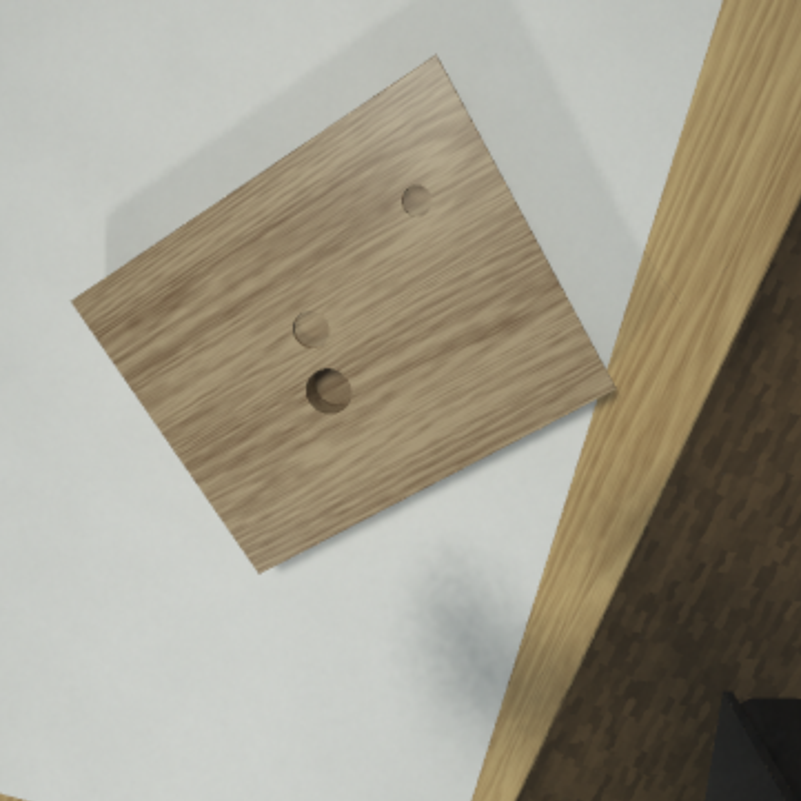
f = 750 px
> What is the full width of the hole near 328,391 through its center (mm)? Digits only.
24
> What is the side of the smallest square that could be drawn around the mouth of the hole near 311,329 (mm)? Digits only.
19
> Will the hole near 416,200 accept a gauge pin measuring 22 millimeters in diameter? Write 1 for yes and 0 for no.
0
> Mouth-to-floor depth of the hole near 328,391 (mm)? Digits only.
20
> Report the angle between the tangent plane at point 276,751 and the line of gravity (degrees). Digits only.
90
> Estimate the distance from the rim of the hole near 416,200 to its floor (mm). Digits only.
5
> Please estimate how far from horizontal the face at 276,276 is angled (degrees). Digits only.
0
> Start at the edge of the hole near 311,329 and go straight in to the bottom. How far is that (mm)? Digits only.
4
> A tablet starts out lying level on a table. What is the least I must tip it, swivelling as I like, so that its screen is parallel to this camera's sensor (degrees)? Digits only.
17
